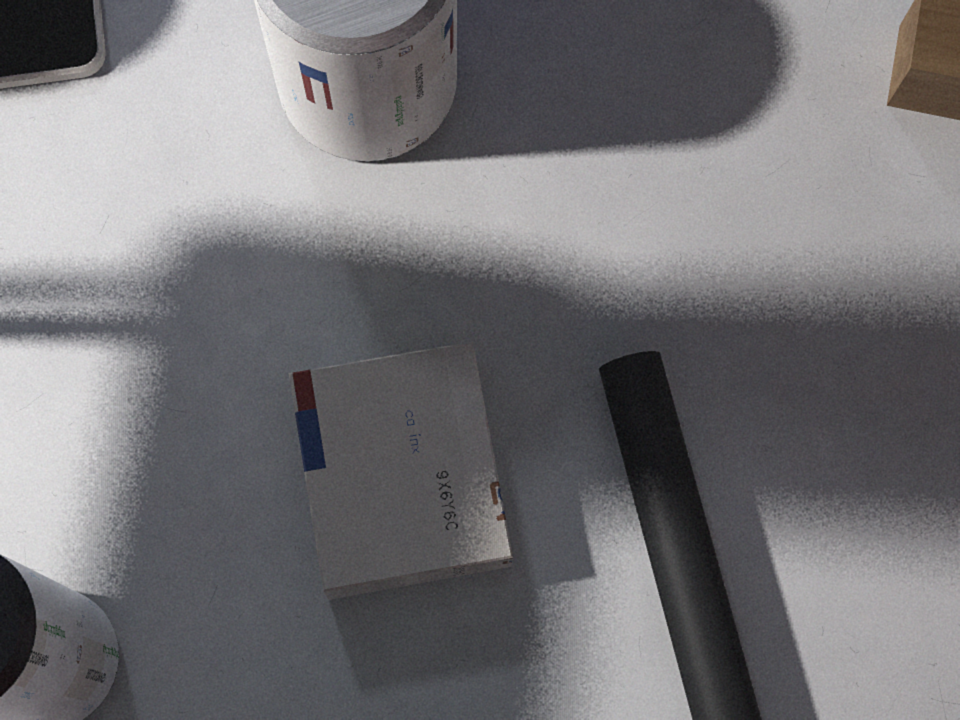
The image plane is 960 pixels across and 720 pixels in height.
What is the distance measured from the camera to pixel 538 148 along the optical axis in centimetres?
67.4

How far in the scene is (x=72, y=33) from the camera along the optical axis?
2.217ft

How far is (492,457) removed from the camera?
613 millimetres

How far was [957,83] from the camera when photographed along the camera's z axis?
2.130 ft

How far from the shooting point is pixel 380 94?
0.606m

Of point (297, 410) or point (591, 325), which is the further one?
point (591, 325)

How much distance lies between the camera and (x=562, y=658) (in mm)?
623

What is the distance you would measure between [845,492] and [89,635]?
0.290 m

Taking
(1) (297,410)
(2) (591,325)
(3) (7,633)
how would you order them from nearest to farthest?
1. (3) (7,633)
2. (1) (297,410)
3. (2) (591,325)

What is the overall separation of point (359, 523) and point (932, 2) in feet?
1.003

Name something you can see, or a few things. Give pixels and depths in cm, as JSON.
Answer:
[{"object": "box", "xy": [400, 470], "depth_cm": 61.1}]

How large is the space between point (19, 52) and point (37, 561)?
0.209m

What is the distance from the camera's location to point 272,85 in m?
0.680

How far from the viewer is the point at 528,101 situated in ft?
2.230

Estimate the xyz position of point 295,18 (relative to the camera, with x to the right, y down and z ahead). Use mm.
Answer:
(-64, -118, 568)

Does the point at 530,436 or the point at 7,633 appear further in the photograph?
the point at 530,436

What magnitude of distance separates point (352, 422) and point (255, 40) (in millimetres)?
177

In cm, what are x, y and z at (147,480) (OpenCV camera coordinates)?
(-12.9, 4.7, 63.8)
